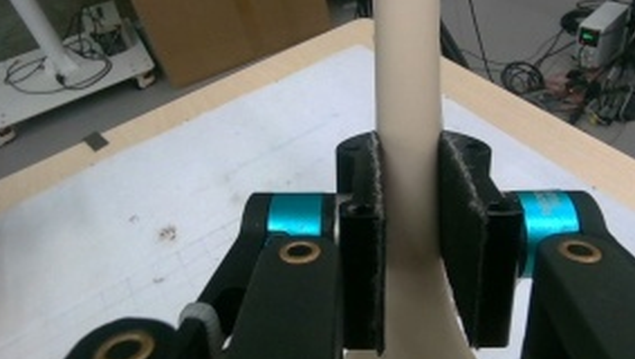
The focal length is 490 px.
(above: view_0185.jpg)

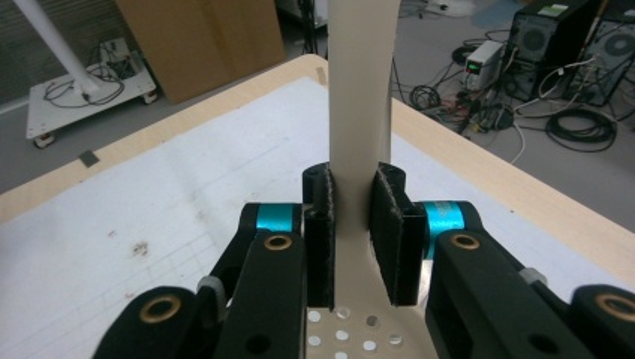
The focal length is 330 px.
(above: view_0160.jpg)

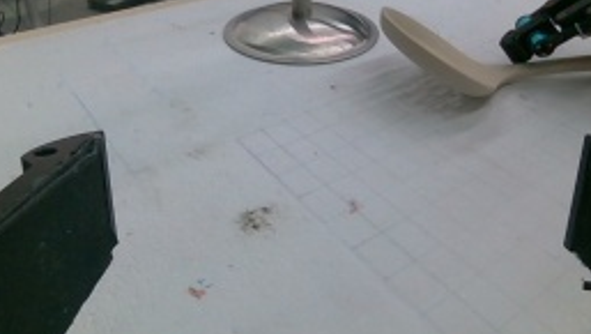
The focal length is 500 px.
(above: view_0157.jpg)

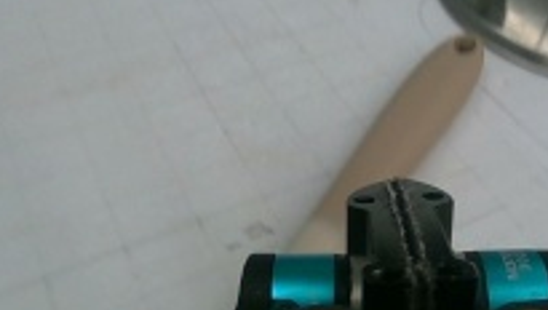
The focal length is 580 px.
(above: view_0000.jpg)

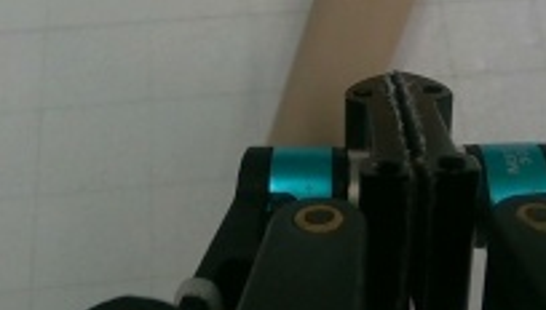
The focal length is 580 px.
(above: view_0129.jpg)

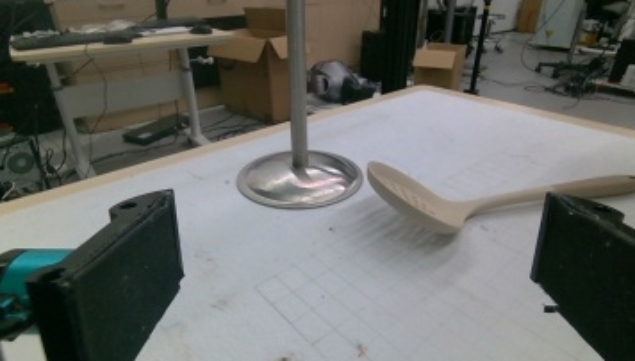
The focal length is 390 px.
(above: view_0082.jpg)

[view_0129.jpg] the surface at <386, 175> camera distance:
7.3 cm.
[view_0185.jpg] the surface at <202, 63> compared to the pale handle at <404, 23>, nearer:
The pale handle at <404, 23>.
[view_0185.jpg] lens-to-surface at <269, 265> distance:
6.5 cm.
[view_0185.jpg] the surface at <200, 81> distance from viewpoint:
208.9 cm.
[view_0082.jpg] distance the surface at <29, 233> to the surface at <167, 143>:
191.7 cm.
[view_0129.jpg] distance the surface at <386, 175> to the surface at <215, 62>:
7.3 cm.
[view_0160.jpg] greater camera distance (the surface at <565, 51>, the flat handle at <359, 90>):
The surface at <565, 51>.
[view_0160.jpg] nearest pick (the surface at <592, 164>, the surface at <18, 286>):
The surface at <18, 286>.
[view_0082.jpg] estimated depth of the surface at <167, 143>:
218.6 cm.
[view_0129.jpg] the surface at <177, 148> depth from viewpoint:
13.1 cm.
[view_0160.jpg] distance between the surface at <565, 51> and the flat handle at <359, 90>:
166.8 cm.
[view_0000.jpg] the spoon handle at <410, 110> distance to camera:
20.6 cm.
